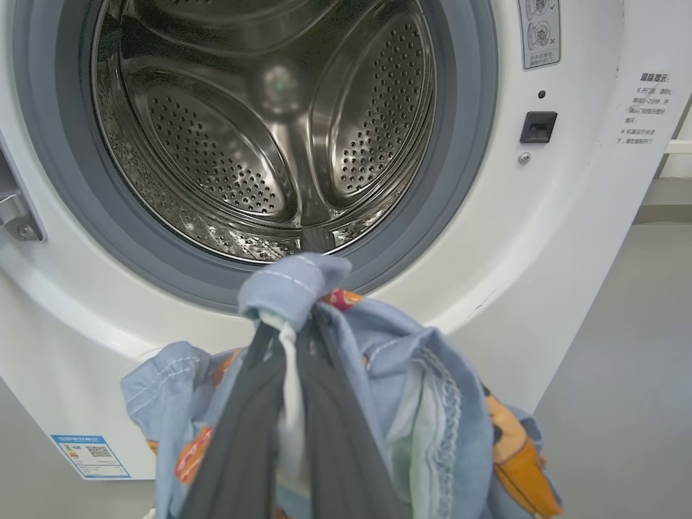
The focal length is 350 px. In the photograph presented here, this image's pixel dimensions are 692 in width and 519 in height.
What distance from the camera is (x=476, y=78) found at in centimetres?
24.8

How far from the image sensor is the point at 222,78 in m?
0.504

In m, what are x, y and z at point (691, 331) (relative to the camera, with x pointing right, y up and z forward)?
(0.705, -0.148, 0.785)

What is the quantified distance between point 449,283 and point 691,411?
23.03 inches

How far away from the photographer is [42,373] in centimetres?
32.0

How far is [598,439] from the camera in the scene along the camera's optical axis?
0.570m

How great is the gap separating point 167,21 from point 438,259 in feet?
1.591

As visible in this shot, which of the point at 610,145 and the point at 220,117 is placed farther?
the point at 220,117

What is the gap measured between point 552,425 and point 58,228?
697mm

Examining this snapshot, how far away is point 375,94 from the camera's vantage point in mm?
564

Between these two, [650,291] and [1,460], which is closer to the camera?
[1,460]

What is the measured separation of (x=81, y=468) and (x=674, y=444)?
2.754ft

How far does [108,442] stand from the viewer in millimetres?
390

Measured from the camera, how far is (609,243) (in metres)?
0.316

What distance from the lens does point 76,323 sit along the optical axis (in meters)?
0.295

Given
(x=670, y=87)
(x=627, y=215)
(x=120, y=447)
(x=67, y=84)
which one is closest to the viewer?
(x=67, y=84)

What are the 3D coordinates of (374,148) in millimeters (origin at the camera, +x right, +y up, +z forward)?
(48, 190, 614)

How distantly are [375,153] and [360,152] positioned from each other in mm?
26

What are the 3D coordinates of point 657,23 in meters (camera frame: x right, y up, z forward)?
(0.194, 0.147, 0.228)

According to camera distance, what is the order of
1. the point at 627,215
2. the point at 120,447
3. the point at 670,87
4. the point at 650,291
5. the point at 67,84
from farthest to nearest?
the point at 650,291 > the point at 120,447 > the point at 627,215 > the point at 670,87 > the point at 67,84

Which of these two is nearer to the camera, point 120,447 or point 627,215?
point 627,215

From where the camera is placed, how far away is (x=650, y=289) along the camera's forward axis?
91.8 cm

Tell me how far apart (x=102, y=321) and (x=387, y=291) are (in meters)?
0.269
